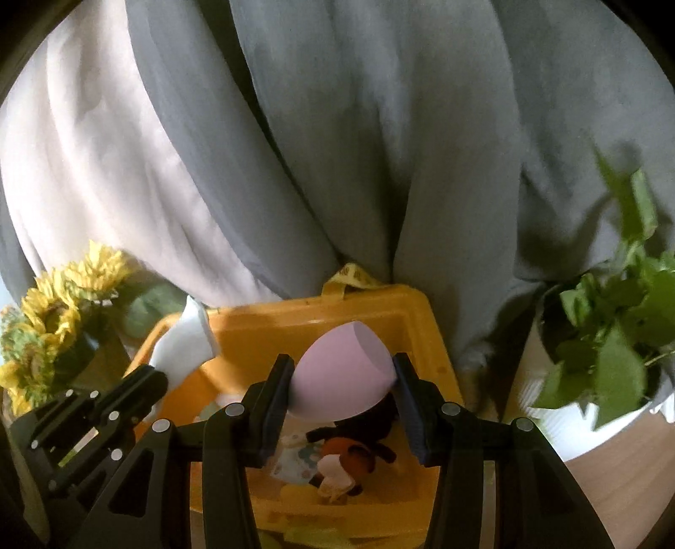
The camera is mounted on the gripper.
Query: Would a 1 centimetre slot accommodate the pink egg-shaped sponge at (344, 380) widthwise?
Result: No
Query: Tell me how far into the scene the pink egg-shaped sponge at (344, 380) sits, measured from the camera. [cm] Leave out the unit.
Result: 9.7
